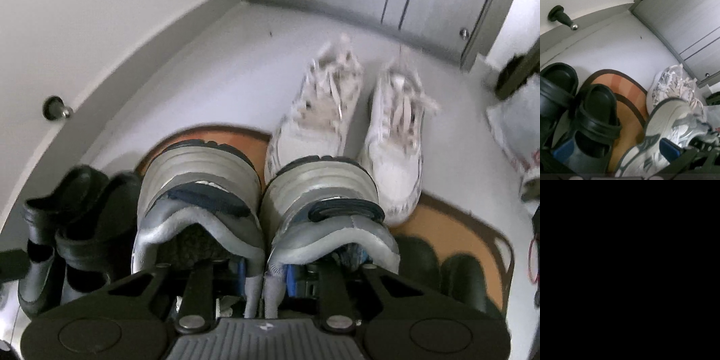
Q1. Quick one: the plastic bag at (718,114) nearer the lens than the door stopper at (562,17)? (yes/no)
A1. no

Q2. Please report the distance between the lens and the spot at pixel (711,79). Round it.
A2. Roughly 86 cm.

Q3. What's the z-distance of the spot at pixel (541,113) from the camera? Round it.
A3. Its depth is about 16 cm.

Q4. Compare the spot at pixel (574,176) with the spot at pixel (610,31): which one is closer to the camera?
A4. The spot at pixel (574,176) is closer to the camera.

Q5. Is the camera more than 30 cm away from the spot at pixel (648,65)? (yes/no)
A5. yes

